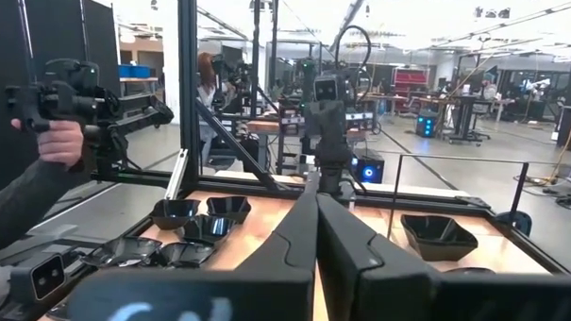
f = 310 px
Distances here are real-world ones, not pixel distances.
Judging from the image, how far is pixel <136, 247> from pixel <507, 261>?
574 millimeters
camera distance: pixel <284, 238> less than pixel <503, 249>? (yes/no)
yes
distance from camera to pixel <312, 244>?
71 millimeters
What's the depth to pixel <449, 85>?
4024 millimeters
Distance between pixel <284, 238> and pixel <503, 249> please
612 millimeters
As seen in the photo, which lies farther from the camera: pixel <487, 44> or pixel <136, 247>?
pixel <487, 44>
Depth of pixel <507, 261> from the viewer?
500 millimeters
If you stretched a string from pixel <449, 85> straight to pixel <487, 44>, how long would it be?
643 millimeters
